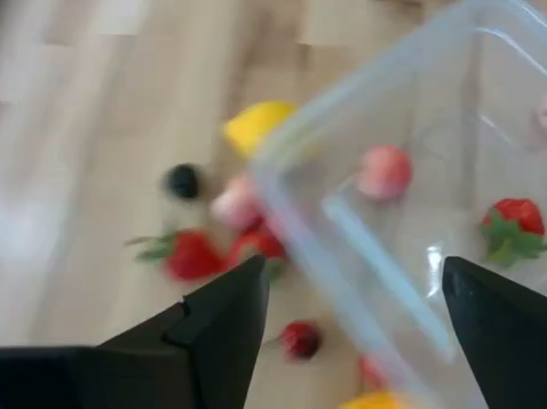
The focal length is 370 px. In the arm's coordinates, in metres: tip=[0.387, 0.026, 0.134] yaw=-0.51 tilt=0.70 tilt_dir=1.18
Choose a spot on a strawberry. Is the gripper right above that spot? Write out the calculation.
Strawberry: pixel (515, 222)
Going straight down, the gripper lands at: (360, 305)
Error right in the image: about 0.086 m
Error up in the image: about 0.041 m
Image right, in the arm's axes = (cos(yaw), sin(yaw)) = (cos(-0.51), sin(-0.51)) = (0.873, -0.488)
Image up, in the arm's axes = (-sin(yaw), cos(yaw)) = (0.488, 0.873)
Move = error right * image right + error up * image up = 0.086 * (0.873, -0.488) + 0.041 * (0.488, 0.873) = (0.095, -0.006) m
Target = tip + move = (0.387, 0.026) + (0.095, -0.006) = (0.482, 0.020) m
Distance to move = sqrt(0.095^2 + (-0.006)^2) = 0.095 m
Lined up (within 0.02 m)? 0.095 >= 0.02, so no
